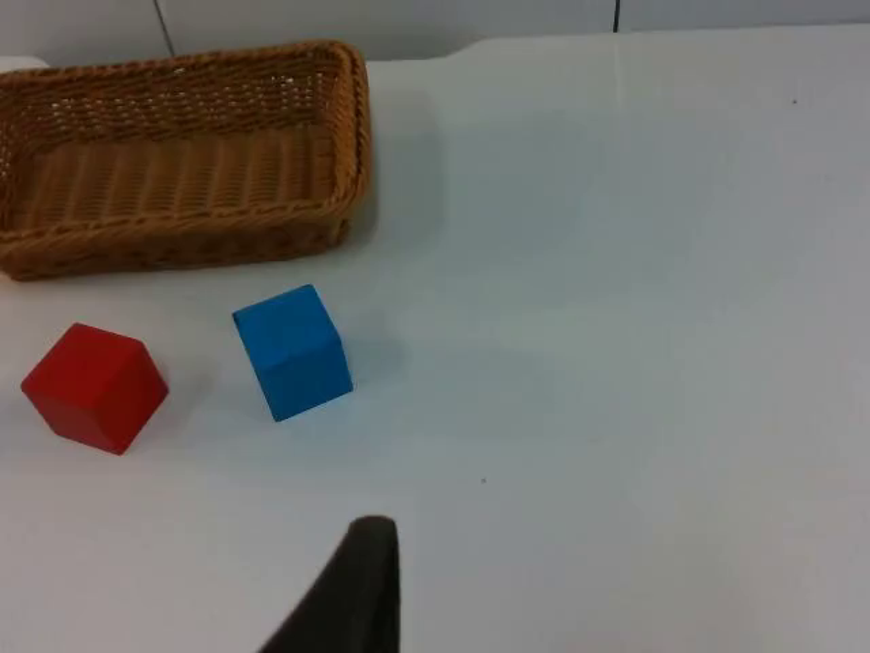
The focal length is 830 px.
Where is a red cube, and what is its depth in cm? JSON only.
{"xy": [95, 388], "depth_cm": 44.8}
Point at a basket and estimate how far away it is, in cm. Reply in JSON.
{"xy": [184, 155], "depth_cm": 63.7}
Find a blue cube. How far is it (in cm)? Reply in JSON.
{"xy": [292, 350], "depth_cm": 45.6}
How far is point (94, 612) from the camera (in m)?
0.42
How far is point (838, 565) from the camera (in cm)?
40.2
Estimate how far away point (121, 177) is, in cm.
62.7
